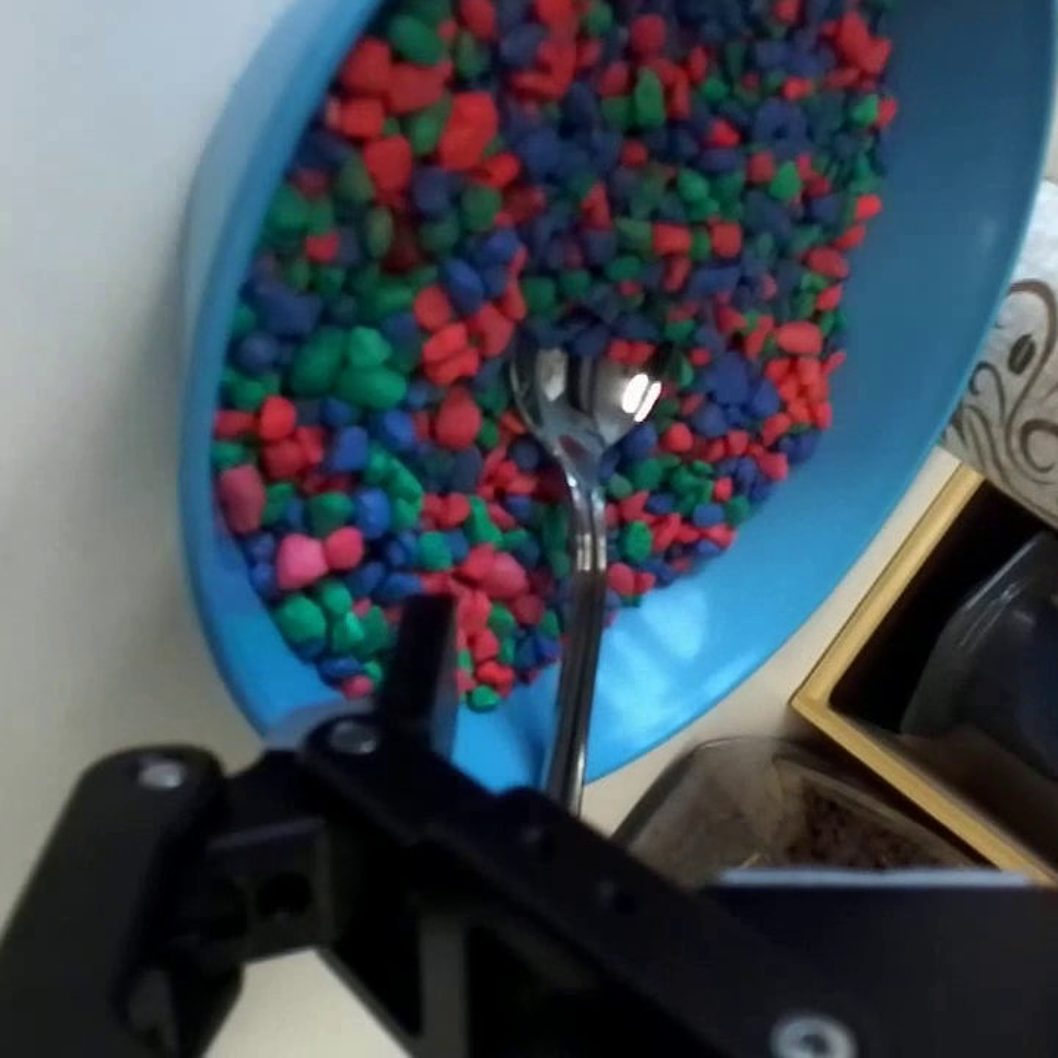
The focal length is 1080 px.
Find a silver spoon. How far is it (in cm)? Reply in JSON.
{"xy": [584, 398], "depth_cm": 19.9}
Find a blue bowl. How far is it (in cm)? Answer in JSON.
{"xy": [976, 46], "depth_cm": 19.0}
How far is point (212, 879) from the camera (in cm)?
10.7
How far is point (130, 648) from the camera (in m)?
0.21
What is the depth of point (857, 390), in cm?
23.9
